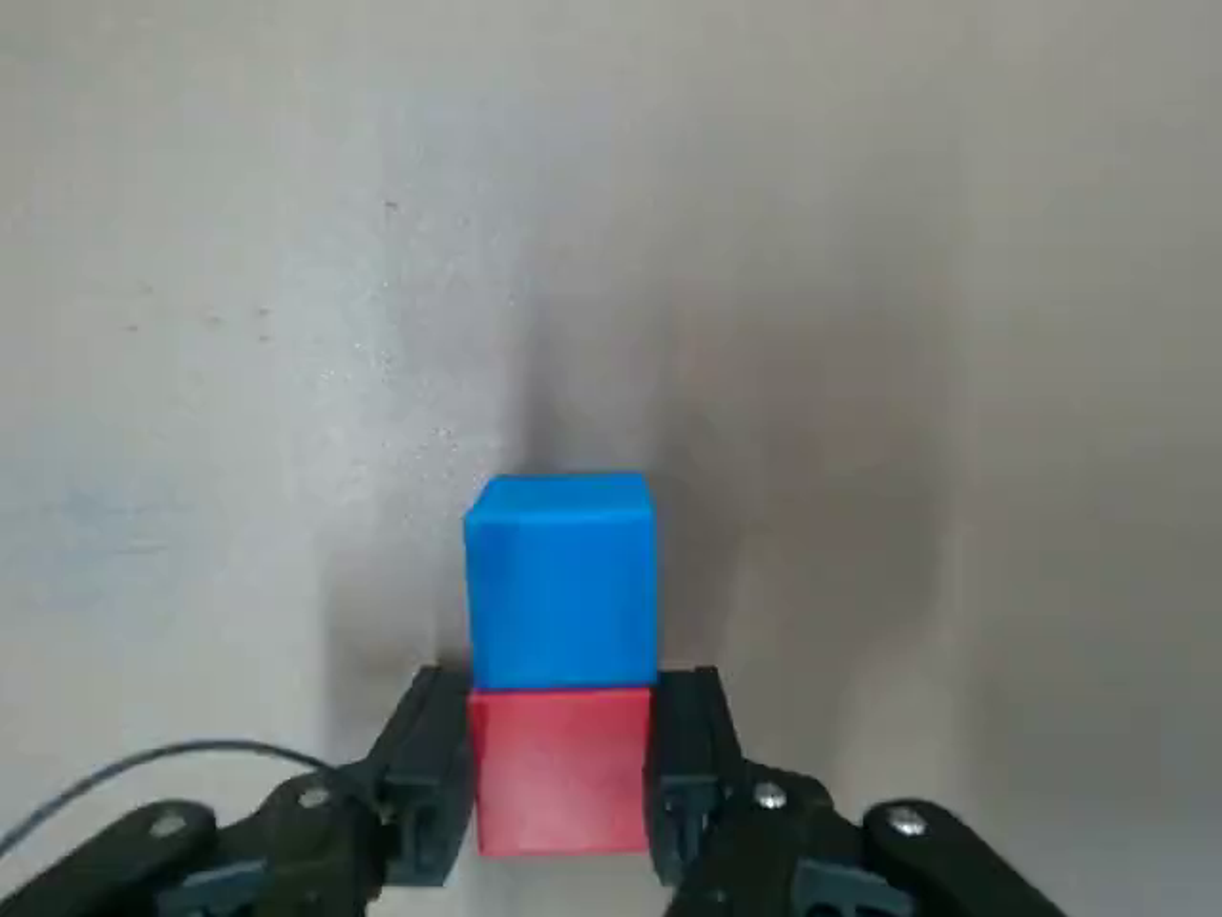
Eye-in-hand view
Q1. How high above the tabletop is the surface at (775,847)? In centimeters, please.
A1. Approx. 8.6 cm

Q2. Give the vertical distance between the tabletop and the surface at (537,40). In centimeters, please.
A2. Approx. 0.0 cm

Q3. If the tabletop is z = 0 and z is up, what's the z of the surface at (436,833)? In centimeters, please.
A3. Approx. 6.7 cm

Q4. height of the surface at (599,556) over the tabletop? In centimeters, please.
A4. Approx. 3.9 cm

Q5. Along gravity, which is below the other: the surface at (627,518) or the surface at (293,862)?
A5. The surface at (627,518)

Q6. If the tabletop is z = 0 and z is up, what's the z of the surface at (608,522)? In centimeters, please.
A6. Approx. 3.9 cm

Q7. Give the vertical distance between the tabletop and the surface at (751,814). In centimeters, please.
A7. Approx. 7.8 cm

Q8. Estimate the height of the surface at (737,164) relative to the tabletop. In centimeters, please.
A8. Approx. 0.0 cm

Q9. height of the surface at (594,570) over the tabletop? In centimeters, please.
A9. Approx. 3.9 cm

